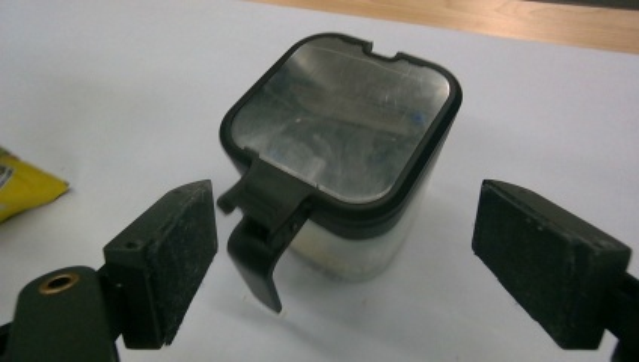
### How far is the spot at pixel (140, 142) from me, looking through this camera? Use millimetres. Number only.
236

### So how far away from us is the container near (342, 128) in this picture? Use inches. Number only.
4.4

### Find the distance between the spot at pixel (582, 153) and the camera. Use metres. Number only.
0.195

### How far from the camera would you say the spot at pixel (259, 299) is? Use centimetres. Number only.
14.1

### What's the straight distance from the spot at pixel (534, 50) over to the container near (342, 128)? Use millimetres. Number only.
215

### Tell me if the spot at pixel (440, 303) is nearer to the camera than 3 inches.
no

